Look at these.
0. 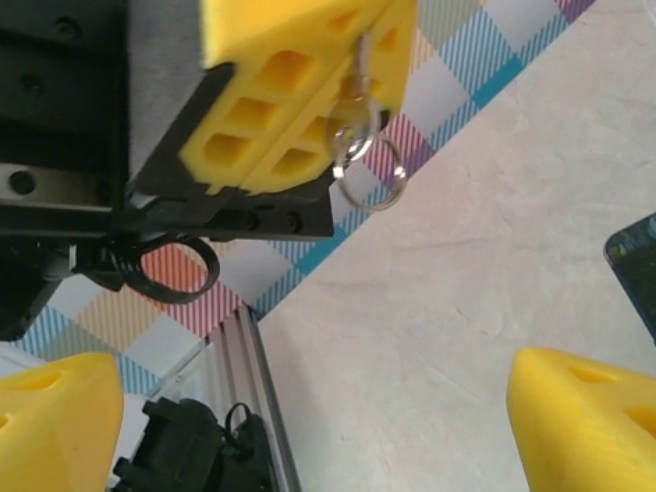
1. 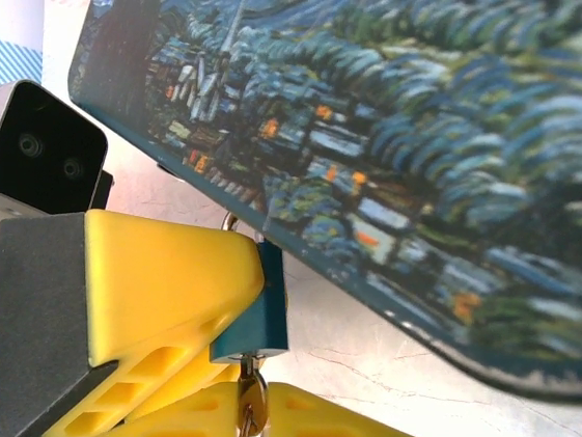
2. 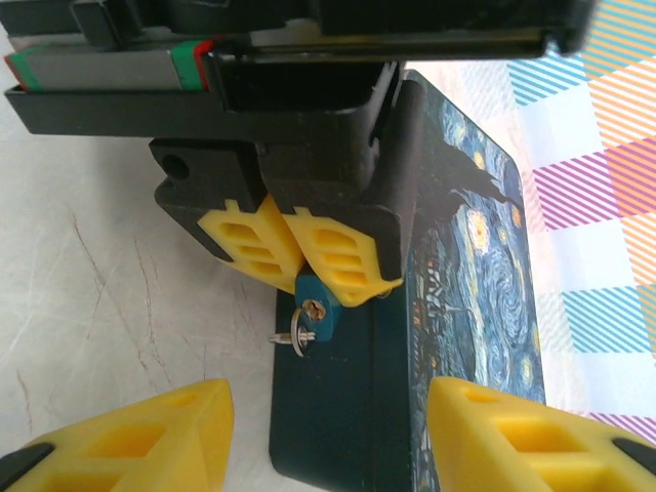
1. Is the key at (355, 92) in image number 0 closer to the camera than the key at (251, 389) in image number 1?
no
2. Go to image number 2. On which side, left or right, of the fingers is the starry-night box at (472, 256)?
right
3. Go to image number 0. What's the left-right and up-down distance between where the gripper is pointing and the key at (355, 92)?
right: 9 mm, up: 38 mm
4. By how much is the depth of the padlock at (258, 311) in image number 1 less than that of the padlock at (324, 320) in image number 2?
33 mm
